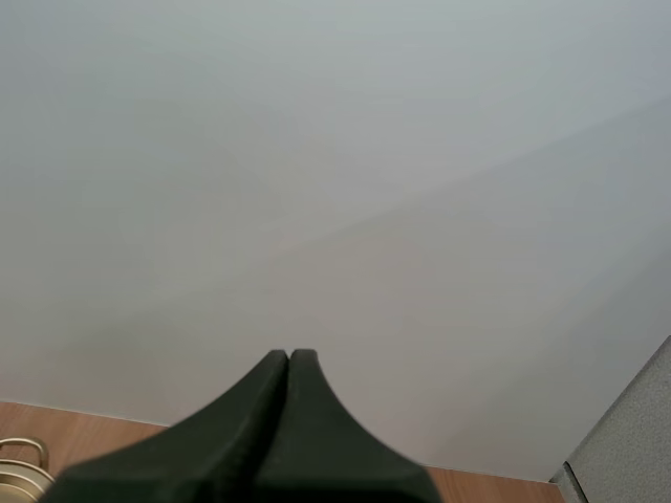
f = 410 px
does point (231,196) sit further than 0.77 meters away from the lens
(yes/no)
No.
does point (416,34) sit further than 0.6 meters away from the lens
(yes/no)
No.
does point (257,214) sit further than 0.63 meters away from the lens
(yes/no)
No.
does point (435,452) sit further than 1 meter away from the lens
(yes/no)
No.
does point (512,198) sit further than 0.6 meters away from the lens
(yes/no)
No.
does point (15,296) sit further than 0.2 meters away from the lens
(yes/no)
Yes.
